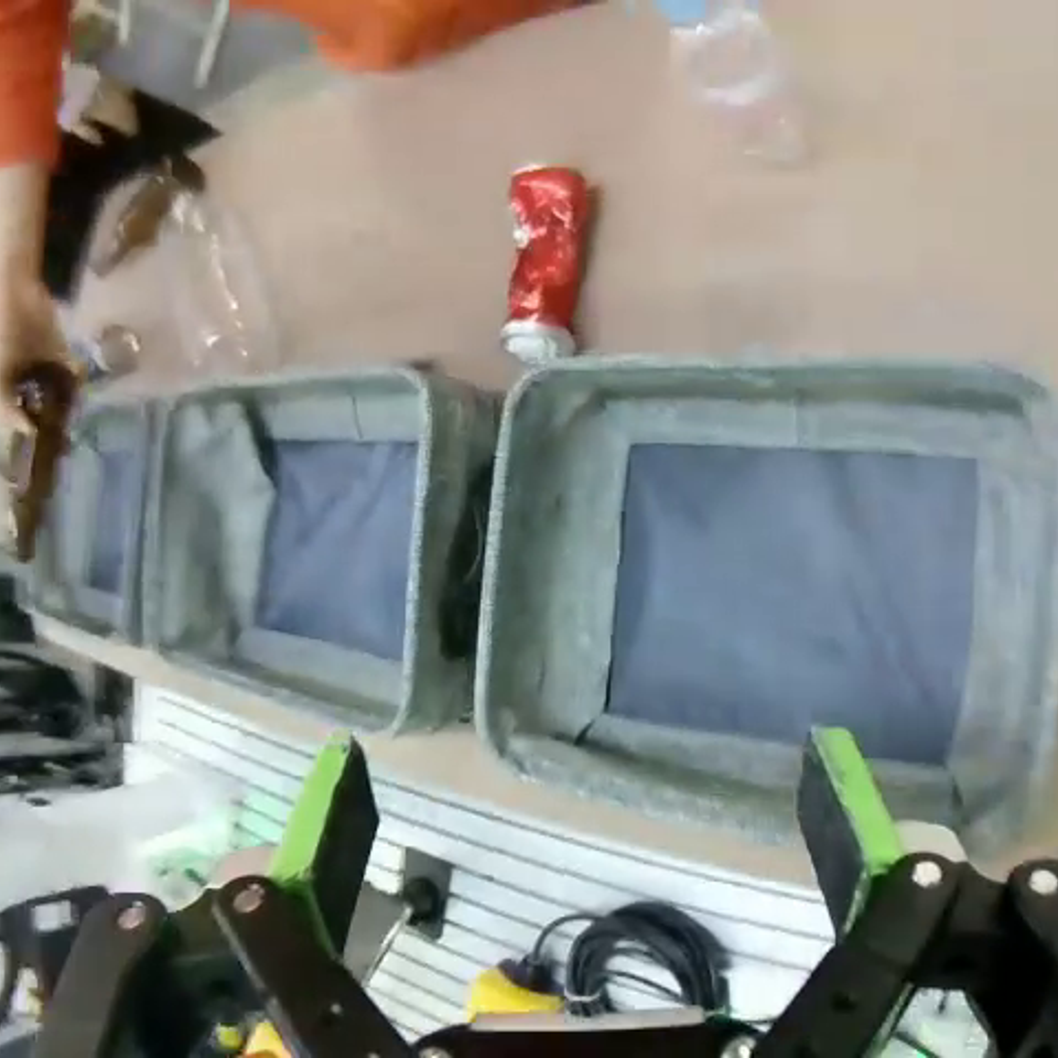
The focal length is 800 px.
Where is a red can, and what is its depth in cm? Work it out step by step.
Pixel: (547, 192)
Edges: (517, 262), (583, 265)
Span in the image = sqrt((583 - 517)**2 + (265 - 262)**2) = 66 px
Actual span ~ 4.3 cm
Depth = focal length * actual span / span in the image = 800 * 4.3 / 66 = 52.1 cm
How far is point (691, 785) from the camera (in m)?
0.39
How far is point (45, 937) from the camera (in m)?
1.68
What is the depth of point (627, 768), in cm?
41.3
